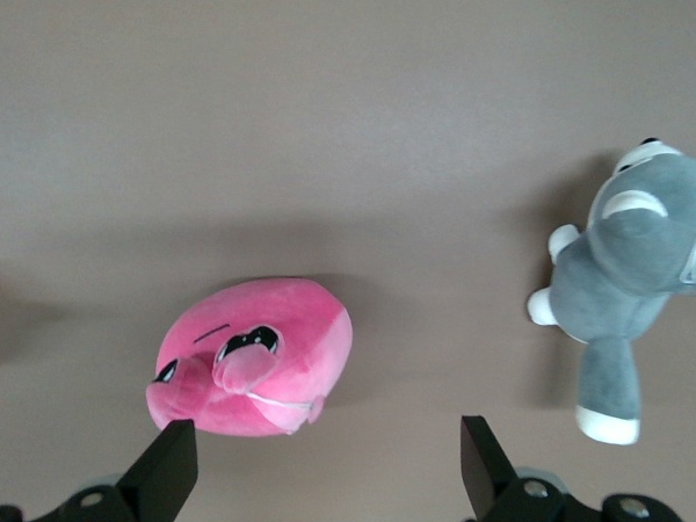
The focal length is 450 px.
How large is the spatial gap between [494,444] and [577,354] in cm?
43.5

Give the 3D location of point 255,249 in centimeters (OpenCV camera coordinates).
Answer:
(-9.9, -1.2, 48.8)

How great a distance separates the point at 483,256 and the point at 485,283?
3.0 centimetres

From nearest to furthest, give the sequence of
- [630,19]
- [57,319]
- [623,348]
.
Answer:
[623,348] → [630,19] → [57,319]

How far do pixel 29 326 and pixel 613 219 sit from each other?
597mm

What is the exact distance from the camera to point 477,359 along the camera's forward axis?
50.4 cm

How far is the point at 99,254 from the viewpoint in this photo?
49.2cm

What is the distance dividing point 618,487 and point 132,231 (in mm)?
640

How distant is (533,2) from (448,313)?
0.33 m

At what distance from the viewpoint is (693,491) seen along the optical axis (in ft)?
1.74

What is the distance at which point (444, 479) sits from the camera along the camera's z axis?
0.53m

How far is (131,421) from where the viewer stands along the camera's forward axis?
52.7 cm

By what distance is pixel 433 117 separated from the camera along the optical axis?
0.46m

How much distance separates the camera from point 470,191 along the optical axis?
47.1 centimetres

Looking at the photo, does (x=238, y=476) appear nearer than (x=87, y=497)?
No

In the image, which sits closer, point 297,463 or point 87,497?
point 87,497

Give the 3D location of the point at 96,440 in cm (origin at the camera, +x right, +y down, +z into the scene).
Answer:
(-29.7, 21.2, 53.3)

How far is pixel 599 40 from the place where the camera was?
44.0cm

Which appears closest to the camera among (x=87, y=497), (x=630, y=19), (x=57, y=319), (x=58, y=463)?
(x=87, y=497)

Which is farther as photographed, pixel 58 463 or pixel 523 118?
pixel 58 463

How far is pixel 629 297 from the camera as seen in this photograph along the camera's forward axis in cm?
38.6

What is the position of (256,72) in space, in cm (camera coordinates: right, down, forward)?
(-9.2, -19.1, 45.4)

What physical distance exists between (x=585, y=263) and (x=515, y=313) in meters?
0.11
